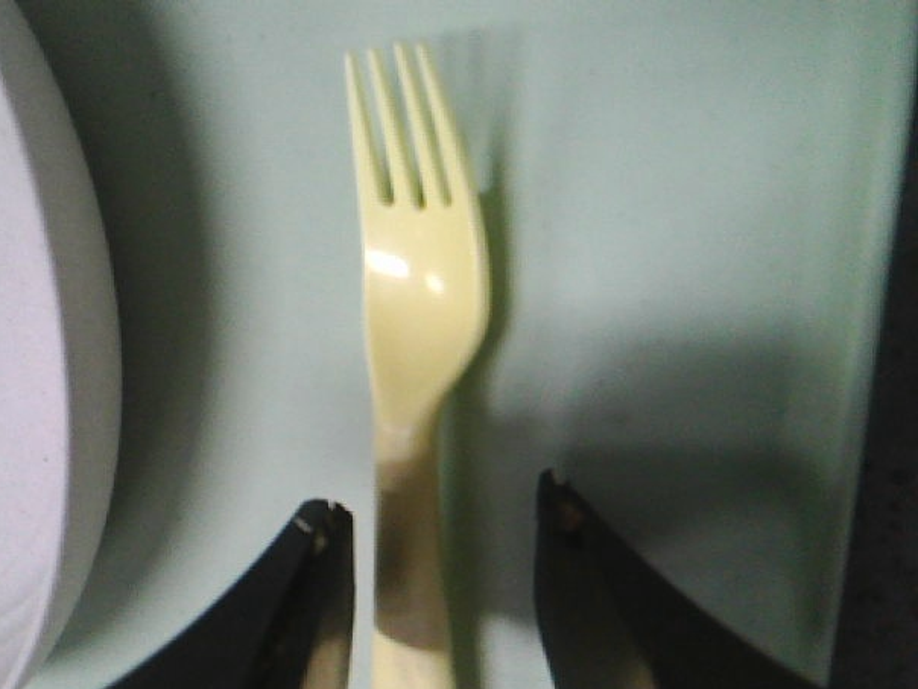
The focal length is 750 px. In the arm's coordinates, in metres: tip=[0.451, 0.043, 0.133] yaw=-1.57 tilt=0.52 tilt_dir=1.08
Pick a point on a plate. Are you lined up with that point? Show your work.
Plate: at (31, 318)
Going straight down, the gripper lands at: (491, 515)
Offset right in the image: about -0.110 m
Offset up in the image: about 0.034 m
Image right, in the arm's axes = (cos(yaw), sin(yaw)) = (cos(-1.57), sin(-1.57)) = (0.001, -1.000)
Image up, in the arm's axes = (-sin(yaw), cos(yaw)) = (1.000, 0.001)
Move = offset right * image right + offset up * image up = -0.110 * (0.001, -1.000) + 0.034 * (1.000, 0.001) = (0.034, 0.110) m
Target = tip + move = (0.451, 0.043) + (0.034, 0.110) = (0.485, 0.153) m
Length of the move = sqrt(0.034^2 + 0.110^2) = 0.115 m
Lined up (within 0.02 m)? 0.115 >= 0.02, so no
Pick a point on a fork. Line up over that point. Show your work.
Fork: at (423, 234)
Going straight down, the gripper lands at: (491, 515)
Offset right in the image: about -0.009 m
Offset up in the image: about 0.049 m
Image right, in the arm's axes = (cos(yaw), sin(yaw)) = (cos(-1.57), sin(-1.57)) = (0.001, -1.000)
Image up, in the arm's axes = (-sin(yaw), cos(yaw)) = (1.000, 0.001)
Move = offset right * image right + offset up * image up = -0.009 * (0.001, -1.000) + 0.049 * (1.000, 0.001) = (0.049, 0.009) m
Target = tip + move = (0.451, 0.043) + (0.049, 0.009) = (0.500, 0.052) m
Length of the move = sqrt(0.049^2 + 0.009^2) = 0.050 m
Lined up already (within 0.02 m)? 0.050 >= 0.02, so no
